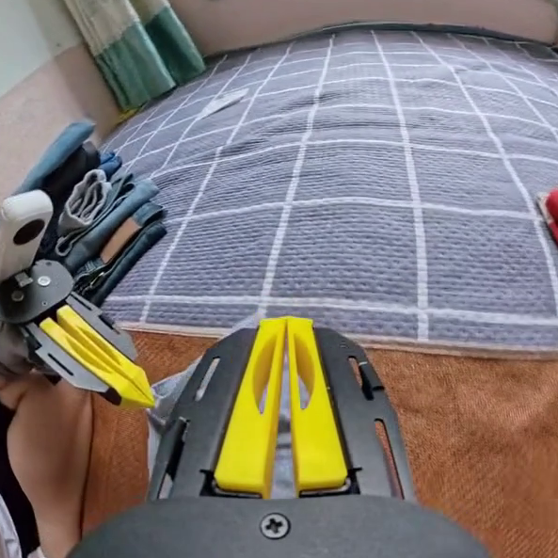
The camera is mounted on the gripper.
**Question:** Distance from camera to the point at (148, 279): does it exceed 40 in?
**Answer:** Nope.

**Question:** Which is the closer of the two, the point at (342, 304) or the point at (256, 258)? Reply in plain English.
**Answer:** The point at (342, 304), by the look of it.

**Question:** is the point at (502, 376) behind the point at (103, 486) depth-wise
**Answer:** Nope.

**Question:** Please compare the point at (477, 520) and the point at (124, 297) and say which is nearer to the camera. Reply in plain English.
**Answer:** The point at (477, 520) is nearer the lens.

